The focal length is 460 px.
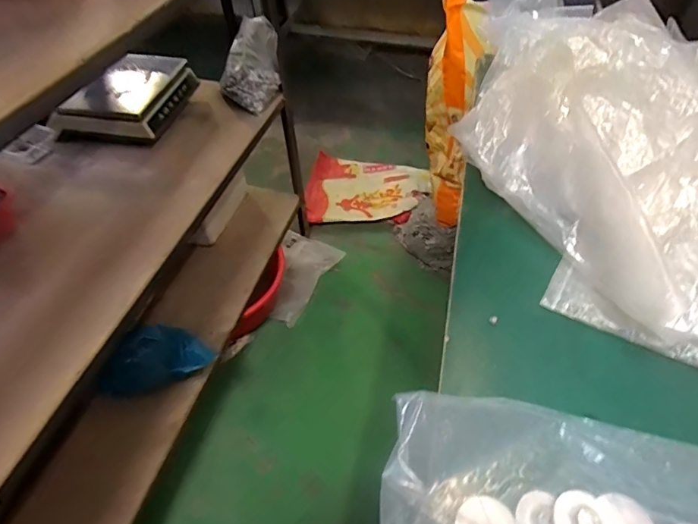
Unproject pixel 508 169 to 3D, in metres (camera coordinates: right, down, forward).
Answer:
(0.262, -0.151, 0.742)

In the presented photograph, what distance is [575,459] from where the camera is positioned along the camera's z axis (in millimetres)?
491

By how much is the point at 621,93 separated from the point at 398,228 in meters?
1.054

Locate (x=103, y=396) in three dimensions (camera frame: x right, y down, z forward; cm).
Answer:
(-52.8, 29.2, 99.1)

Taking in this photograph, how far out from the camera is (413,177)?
73.20 inches

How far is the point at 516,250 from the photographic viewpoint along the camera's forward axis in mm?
696

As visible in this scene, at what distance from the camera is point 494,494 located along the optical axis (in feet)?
1.524

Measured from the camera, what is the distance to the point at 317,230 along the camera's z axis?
1.746 metres

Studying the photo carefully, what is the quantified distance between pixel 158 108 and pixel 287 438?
89.1 cm

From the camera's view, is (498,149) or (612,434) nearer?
(612,434)

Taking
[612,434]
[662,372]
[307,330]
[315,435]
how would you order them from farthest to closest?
1. [307,330]
2. [315,435]
3. [662,372]
4. [612,434]

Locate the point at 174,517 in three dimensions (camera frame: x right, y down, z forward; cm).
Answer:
(-42.3, 62.0, 110.0)

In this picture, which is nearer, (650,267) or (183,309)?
(650,267)

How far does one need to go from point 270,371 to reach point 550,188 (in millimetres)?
1019

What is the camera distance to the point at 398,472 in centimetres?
45.1

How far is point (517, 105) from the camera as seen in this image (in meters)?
0.743

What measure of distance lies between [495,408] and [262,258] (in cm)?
98.4

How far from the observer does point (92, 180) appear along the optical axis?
3.668 ft

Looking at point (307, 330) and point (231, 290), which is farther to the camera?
point (307, 330)

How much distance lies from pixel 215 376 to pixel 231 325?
231mm

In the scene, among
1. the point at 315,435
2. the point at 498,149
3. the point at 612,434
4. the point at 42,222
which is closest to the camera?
the point at 612,434

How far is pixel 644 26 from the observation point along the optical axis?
755 mm

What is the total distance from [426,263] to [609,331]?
3.300 ft
